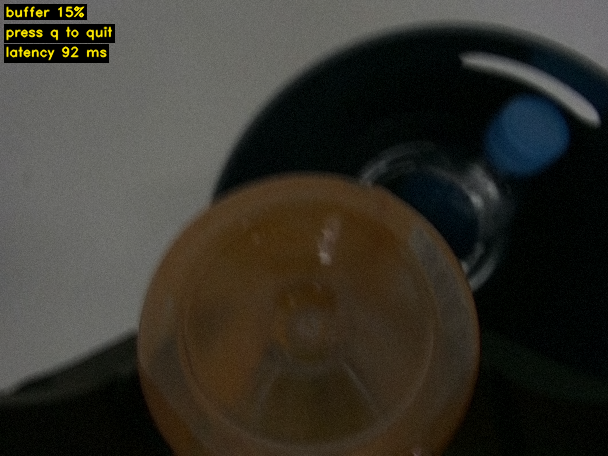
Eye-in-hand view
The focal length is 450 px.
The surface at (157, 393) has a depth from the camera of three inches.
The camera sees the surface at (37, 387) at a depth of three inches.
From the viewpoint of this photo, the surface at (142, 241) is nineteen inches away.
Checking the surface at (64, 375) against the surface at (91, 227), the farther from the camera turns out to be the surface at (91, 227).
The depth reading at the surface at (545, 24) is fifteen inches.
